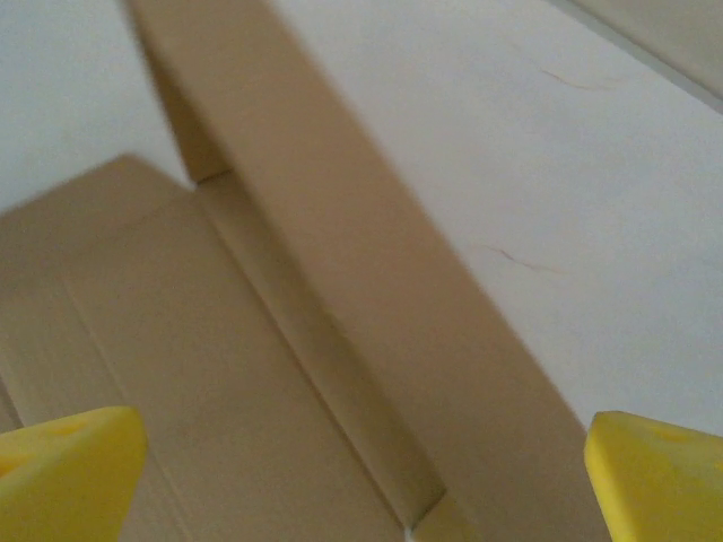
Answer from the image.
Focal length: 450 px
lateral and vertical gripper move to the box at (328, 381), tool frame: 2.3 centimeters left; 12.4 centimeters down
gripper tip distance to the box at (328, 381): 20.4 centimeters
